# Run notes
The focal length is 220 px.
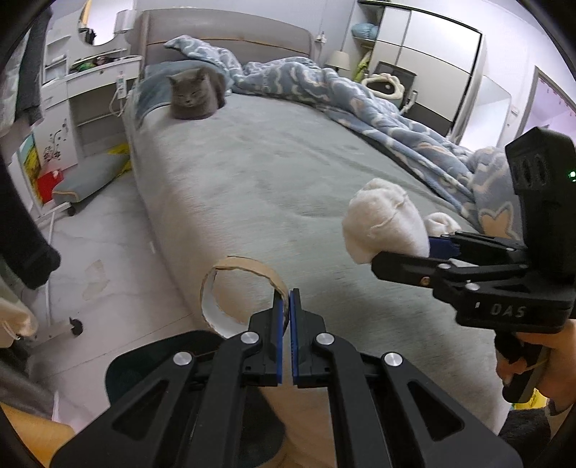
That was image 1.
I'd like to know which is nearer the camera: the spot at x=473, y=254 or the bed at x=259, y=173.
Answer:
the spot at x=473, y=254
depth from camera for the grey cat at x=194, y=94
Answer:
427 mm
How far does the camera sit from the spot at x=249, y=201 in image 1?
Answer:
273 mm
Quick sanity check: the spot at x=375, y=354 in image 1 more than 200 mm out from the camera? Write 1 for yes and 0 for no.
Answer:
0
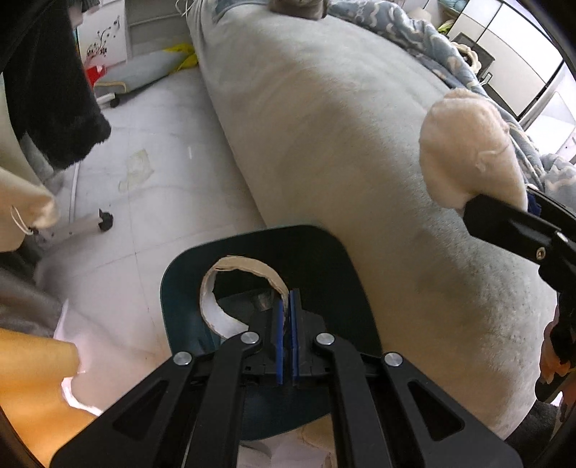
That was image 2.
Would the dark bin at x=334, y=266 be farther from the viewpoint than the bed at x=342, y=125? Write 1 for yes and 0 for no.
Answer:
1
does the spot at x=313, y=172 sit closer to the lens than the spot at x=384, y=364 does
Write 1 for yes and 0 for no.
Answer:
0
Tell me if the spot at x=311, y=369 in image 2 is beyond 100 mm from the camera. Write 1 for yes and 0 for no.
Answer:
0
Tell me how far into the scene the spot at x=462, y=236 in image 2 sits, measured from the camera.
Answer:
140 mm
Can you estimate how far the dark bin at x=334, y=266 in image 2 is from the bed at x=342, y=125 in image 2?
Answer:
170 mm
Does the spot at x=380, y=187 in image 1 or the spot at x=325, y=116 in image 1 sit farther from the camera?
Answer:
the spot at x=325, y=116 in image 1
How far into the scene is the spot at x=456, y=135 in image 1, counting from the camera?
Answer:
1497 mm
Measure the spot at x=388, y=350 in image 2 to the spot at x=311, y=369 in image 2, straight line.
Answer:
199 mm
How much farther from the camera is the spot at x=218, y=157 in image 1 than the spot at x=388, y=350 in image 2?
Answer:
132 mm
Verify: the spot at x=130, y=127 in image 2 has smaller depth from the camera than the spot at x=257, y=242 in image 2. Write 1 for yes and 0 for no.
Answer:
0
